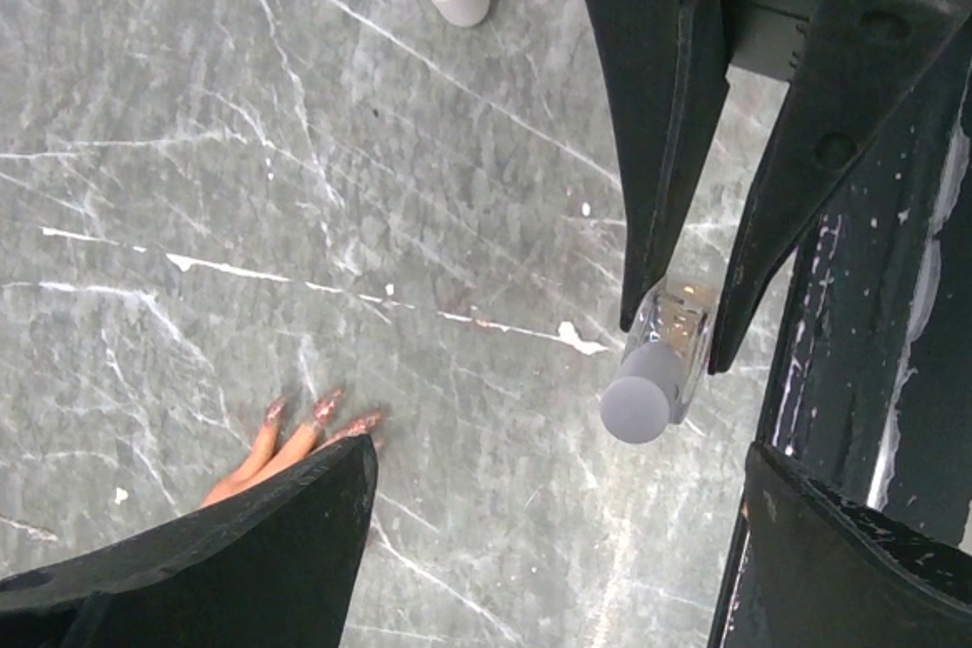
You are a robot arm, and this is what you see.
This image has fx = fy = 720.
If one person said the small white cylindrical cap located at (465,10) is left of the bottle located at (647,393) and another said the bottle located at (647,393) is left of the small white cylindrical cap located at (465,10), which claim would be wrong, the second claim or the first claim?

The second claim

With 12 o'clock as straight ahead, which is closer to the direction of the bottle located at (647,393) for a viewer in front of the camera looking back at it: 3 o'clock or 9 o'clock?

9 o'clock

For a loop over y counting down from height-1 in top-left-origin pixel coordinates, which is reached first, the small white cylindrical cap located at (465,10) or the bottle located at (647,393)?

The bottle

